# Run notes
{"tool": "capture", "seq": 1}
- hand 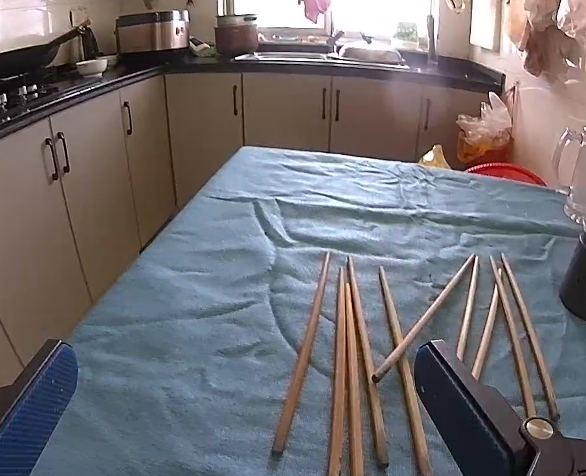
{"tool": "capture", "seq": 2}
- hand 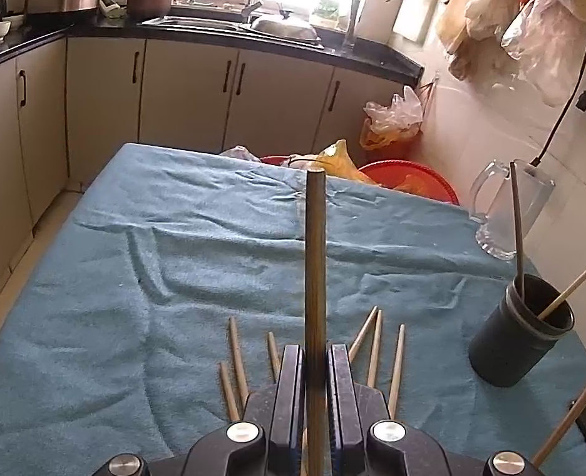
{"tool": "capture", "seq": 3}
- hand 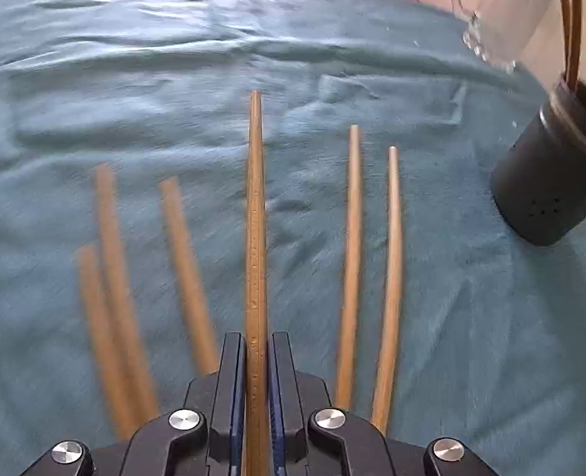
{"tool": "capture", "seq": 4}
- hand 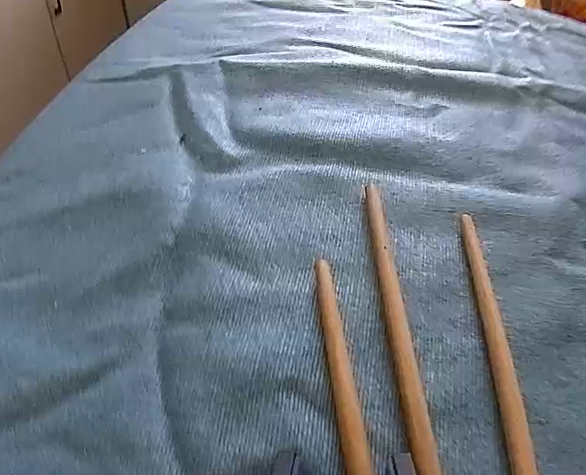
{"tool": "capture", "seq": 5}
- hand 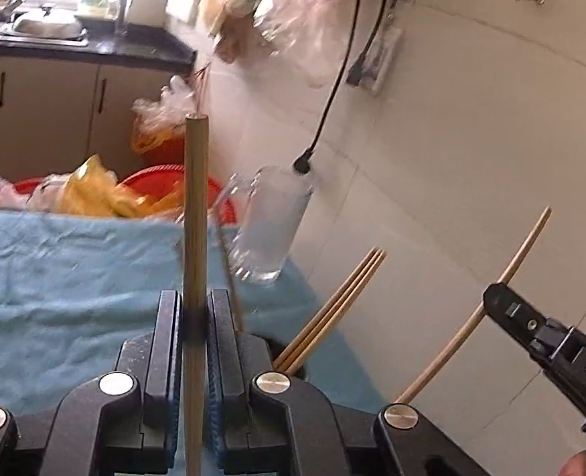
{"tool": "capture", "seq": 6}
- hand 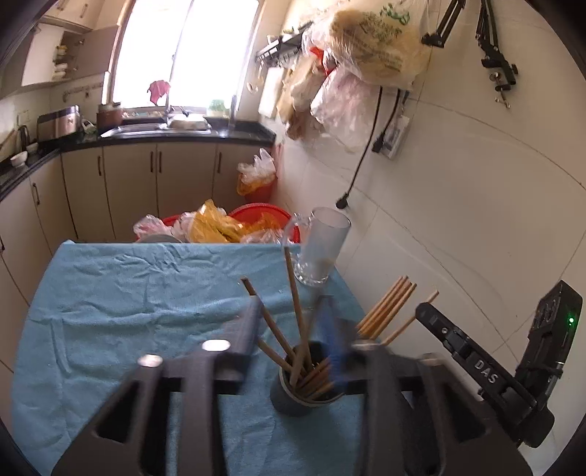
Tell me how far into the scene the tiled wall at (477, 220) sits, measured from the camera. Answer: 30.8 cm.
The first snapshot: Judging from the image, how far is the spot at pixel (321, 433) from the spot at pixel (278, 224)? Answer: 28.0 cm.
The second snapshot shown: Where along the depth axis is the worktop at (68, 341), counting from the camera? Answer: 28.2 cm.
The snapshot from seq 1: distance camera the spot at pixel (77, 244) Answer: 115.3 cm.
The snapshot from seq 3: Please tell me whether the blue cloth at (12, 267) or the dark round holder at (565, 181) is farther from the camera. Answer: The dark round holder.
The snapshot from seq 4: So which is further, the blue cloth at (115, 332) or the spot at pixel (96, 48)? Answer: The spot at pixel (96, 48).
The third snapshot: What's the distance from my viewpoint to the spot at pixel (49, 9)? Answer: 27.5 cm.
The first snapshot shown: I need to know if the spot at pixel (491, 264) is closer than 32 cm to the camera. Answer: No.
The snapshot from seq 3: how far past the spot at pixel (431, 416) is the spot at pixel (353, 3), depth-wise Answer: 21.9 cm.
